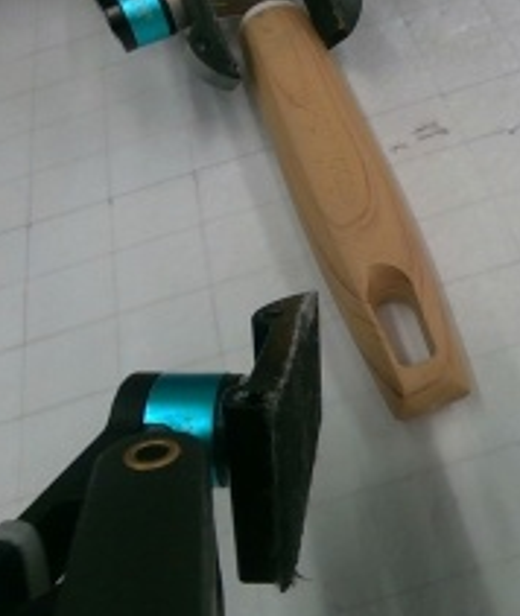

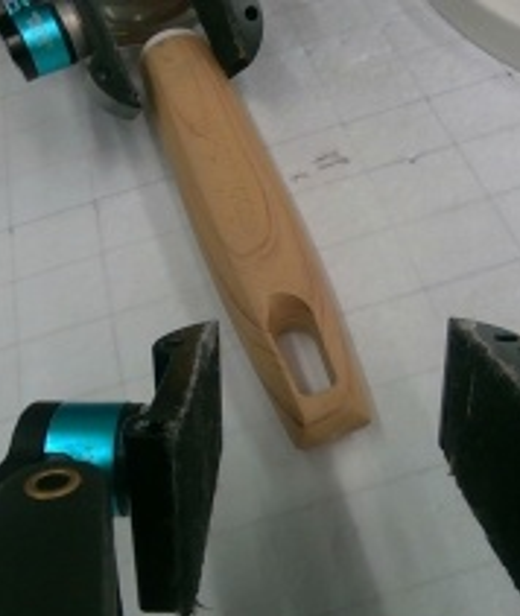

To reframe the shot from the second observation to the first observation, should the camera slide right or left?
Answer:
left
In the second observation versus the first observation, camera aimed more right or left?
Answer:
right
